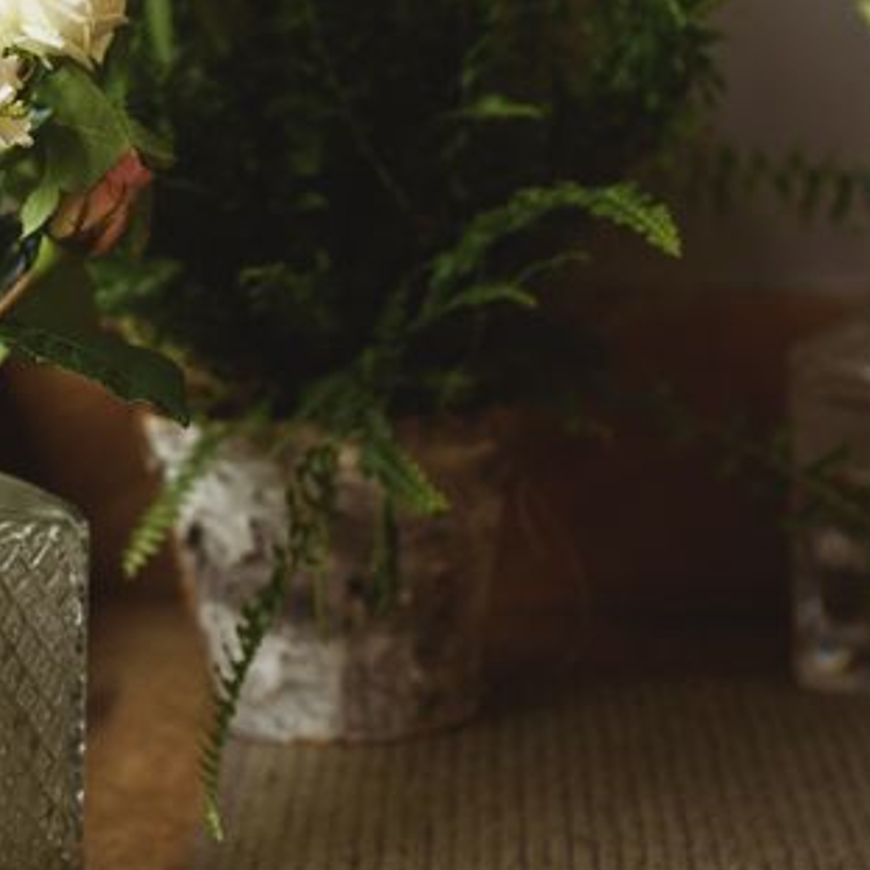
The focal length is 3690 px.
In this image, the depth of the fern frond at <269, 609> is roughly 36.2 inches.
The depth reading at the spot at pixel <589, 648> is 43.7 inches.
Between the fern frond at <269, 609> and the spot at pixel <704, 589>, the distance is 10.6 inches.
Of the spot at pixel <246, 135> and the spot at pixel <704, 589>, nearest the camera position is the spot at pixel <246, 135>.
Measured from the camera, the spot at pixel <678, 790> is 38.6 inches away.
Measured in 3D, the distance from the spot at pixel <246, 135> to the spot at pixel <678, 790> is 8.2 inches.
